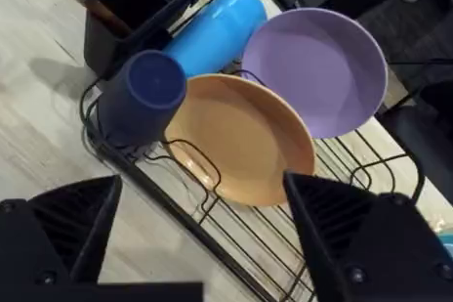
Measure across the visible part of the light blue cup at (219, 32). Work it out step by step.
Physical size: about 7.1 cm
Opposite edges: (200, 11), (240, 55)
Apparent size = sqrt((240 - 200)^2 + (55 - 11)^2) = 59 px
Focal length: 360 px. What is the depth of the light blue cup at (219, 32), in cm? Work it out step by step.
Distance from the camera = focal length * physical size / apparent size = 360 * 7.1 / 59 = 43.3 cm
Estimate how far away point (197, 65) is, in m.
0.408
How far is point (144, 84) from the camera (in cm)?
28.4
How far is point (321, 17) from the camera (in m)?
0.392
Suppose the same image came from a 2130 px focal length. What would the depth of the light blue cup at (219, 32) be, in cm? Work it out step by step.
Distance from the camera = focal length * physical size / apparent size = 2130 * 7.1 / 59 = 256.3 cm
